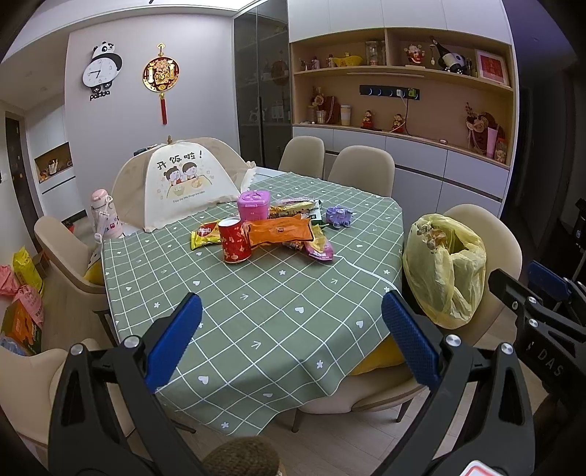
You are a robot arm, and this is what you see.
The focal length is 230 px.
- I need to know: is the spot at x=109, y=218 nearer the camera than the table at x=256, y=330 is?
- No.
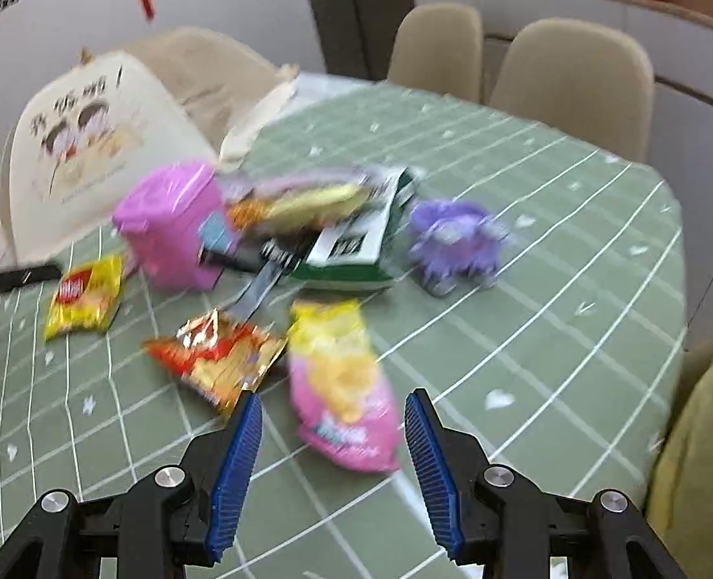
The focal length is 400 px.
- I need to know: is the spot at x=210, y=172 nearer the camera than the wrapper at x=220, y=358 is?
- No.
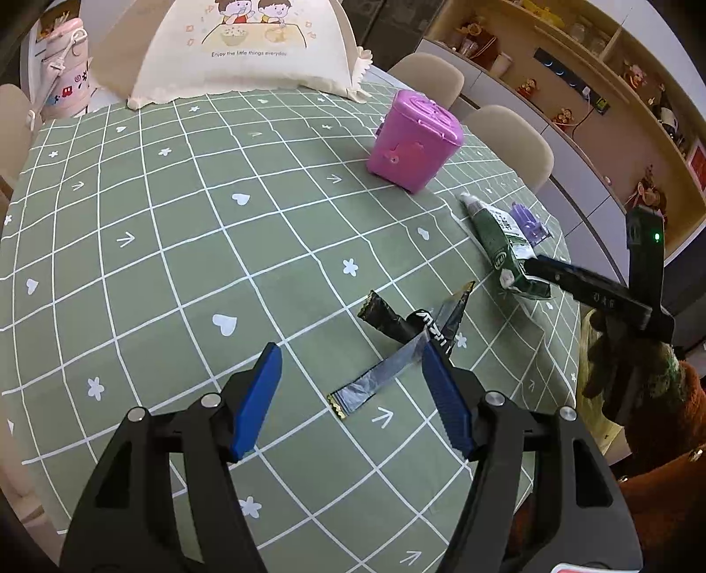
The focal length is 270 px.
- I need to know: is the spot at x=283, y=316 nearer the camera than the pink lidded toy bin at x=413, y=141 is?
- Yes.
